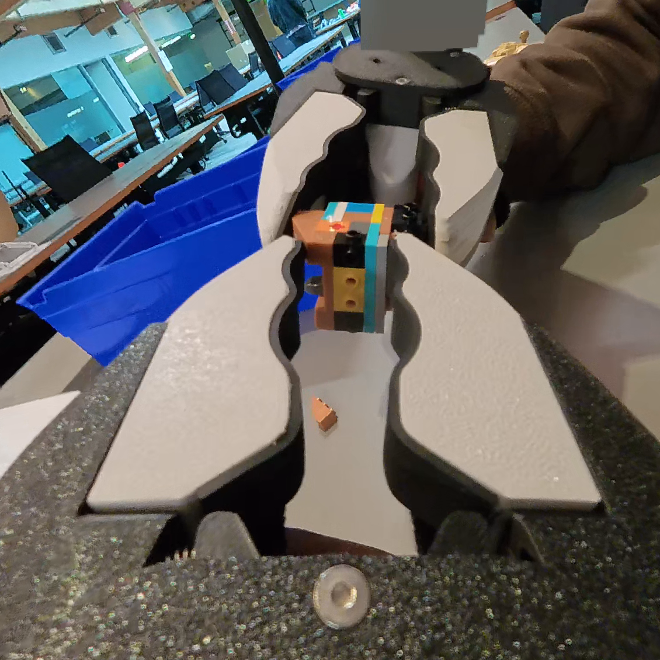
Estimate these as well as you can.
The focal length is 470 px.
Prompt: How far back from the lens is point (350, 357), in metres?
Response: 0.327 m.

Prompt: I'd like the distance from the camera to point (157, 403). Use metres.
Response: 0.079 m.

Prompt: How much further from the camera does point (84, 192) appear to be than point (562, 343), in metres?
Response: 2.626 m.

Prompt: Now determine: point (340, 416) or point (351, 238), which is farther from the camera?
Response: Point (340, 416).

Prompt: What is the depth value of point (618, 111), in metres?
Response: 0.302 m.

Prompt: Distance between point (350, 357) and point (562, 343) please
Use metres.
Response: 0.135 m.

